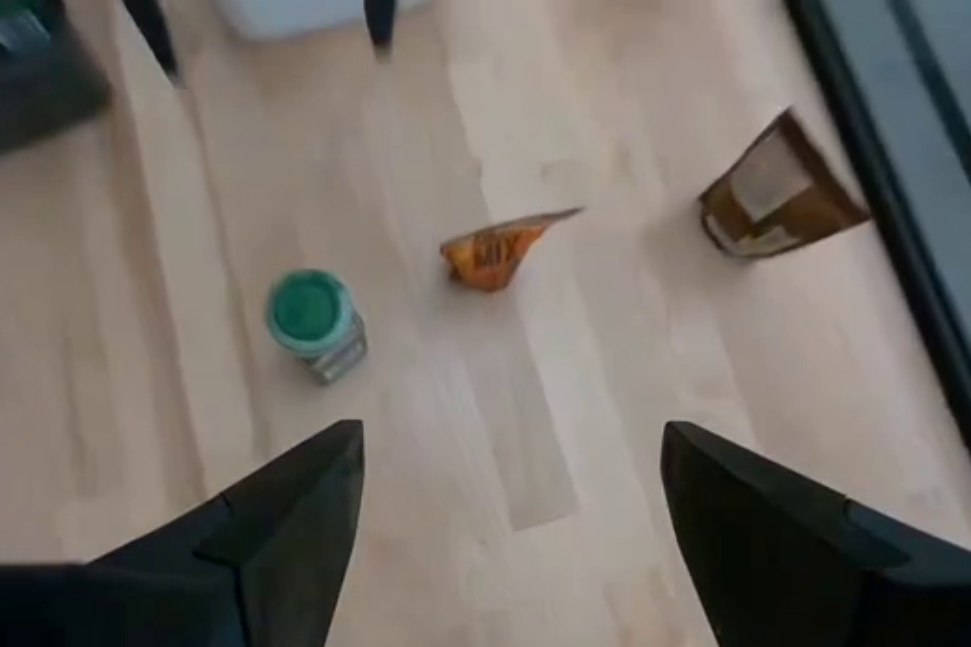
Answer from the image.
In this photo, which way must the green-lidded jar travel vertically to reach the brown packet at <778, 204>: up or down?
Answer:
Up
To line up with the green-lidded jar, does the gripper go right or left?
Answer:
Left
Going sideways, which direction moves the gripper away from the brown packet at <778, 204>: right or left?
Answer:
Left
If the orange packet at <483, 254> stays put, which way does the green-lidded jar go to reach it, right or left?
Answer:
Right
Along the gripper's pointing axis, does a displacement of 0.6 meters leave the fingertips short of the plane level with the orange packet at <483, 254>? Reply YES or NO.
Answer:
NO
